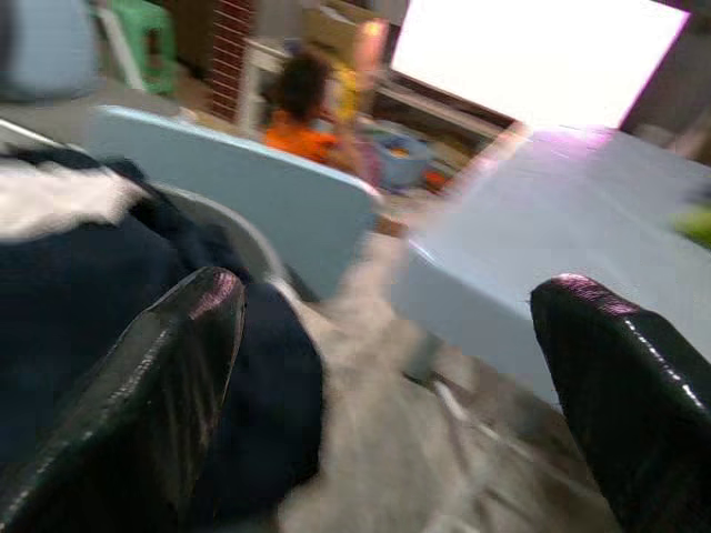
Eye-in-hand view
> Looking at this photo, is pixel (x=671, y=505) farther from the camera than pixel (x=492, y=160)? Reply YES or NO.
NO
> what depth is pixel (x=342, y=188) at
529 mm
> What's the depth of pixel (x=479, y=230) in this frame?
252 mm
